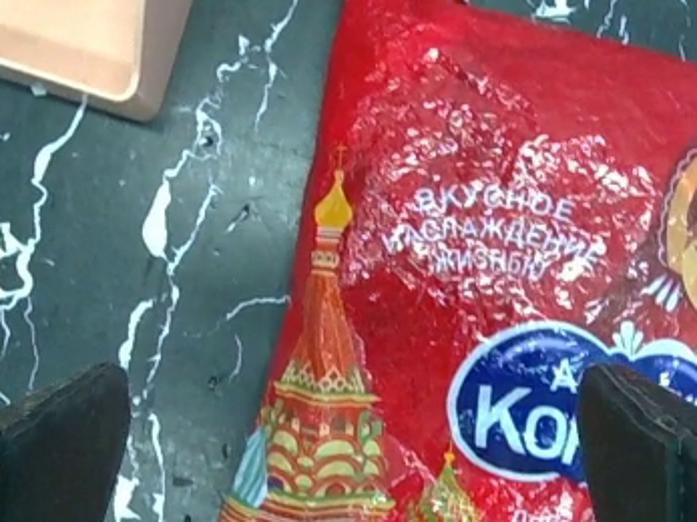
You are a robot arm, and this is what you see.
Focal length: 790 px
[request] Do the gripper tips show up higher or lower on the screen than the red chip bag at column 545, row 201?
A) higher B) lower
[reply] B)
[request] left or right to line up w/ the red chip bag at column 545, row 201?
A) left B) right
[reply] B)
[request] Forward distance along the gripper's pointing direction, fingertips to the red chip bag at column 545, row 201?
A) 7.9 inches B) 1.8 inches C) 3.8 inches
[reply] C)
